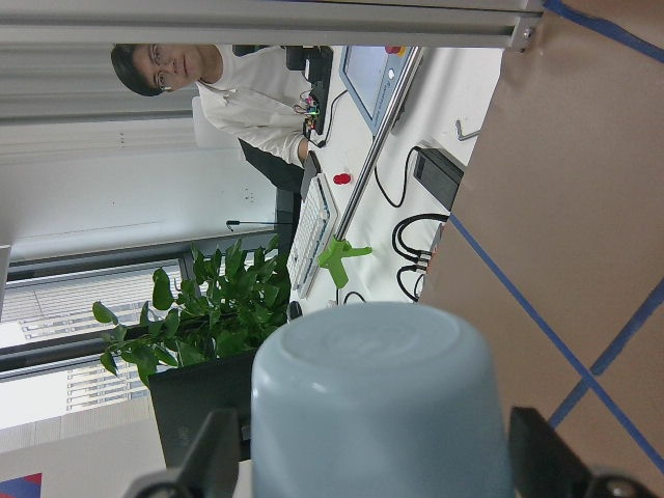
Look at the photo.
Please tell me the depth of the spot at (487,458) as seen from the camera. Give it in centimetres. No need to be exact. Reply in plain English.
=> Close to 11cm.
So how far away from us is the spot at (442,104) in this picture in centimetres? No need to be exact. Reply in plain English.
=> Its depth is about 69cm.
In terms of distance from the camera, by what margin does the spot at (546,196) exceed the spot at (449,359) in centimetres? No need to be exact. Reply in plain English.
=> The spot at (546,196) is 34cm farther back.
